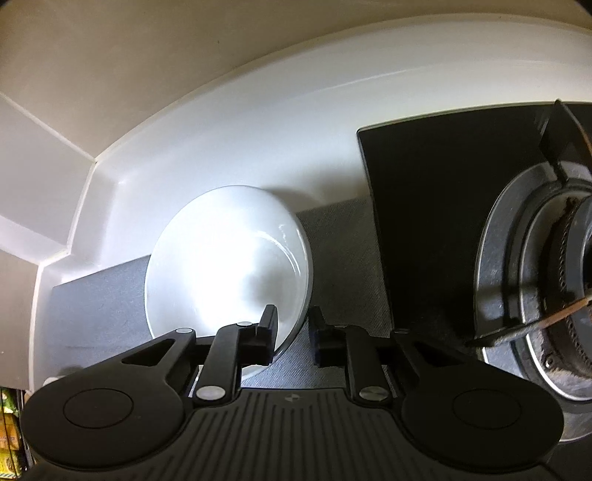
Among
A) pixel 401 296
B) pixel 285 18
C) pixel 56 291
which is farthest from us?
pixel 56 291

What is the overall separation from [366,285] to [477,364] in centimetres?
11.1

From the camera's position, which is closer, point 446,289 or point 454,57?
point 446,289

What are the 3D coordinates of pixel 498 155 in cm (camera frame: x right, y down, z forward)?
(16.1, -7.2, 16.3)

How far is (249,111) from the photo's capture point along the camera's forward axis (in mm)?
281

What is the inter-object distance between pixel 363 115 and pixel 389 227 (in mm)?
117

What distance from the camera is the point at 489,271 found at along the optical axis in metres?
0.14

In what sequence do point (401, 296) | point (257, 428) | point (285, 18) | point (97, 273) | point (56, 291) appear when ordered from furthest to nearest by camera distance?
point (56, 291)
point (97, 273)
point (285, 18)
point (401, 296)
point (257, 428)

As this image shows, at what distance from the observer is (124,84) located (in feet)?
0.76

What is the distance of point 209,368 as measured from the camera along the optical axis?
0.222 ft

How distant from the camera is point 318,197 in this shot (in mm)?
217

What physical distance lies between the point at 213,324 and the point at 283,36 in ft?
0.84

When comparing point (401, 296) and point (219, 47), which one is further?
point (219, 47)

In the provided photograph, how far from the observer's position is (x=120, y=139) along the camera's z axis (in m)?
0.31

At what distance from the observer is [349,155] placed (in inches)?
8.67

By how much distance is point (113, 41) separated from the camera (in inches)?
6.93

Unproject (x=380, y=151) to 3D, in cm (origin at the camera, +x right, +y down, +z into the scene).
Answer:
(7.1, -7.7, 20.6)

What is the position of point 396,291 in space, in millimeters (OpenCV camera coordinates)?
(66, 27, 165)

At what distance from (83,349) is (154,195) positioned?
223mm

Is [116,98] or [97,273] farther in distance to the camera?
[97,273]

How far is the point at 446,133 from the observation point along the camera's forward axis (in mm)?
188

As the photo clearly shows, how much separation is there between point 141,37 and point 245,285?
0.26 meters

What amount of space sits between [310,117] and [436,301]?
201 millimetres
